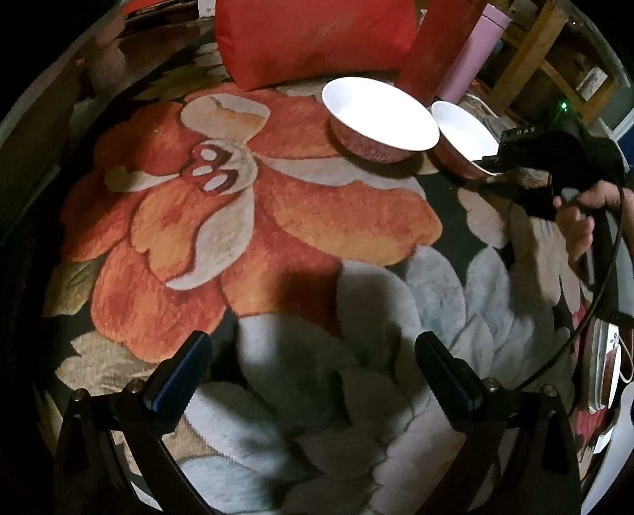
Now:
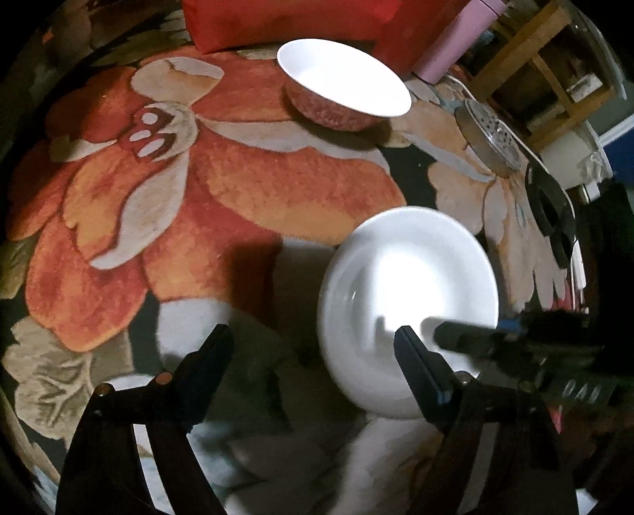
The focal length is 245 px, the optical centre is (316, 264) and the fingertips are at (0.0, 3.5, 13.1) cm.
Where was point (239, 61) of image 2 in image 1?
[281, 98]
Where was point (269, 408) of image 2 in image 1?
[333, 407]
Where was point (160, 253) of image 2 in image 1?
[236, 276]
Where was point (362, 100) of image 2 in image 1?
[401, 136]
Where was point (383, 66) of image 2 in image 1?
[412, 100]
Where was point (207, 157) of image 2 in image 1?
[270, 191]
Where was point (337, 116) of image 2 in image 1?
[384, 154]
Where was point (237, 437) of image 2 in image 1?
[302, 434]
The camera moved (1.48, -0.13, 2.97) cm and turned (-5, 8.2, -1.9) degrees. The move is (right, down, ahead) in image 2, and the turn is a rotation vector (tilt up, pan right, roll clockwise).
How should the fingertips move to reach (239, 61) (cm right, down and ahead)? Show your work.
Match in image 1: (281, 98)
Lens distortion: too large to triangulate
Depth ≈ 18.3 cm
Right of the camera ≈ -8.1 cm
Down from the camera ≈ -21.4 cm
From the fingertips = (right, down, depth) - fingertips = (-8.1, -21.4, 18.3) - (0.0, 3.5, 13.1) = (-8.1, -24.9, 5.2) cm
Would closing now pinch that exact spot? no
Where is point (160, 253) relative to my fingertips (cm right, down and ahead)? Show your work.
Match in image 1: (236, 276)
Lens distortion: too large to triangulate
Depth ≈ 12.5 cm
Right of the camera ≈ -9.3 cm
Down from the camera ≈ -0.7 cm
From the fingertips = (right, down, depth) - fingertips = (-9.3, -0.7, 12.5) - (0.0, 3.5, 13.1) = (-9.3, -4.2, -0.6) cm
Would closing now pinch that exact spot? no
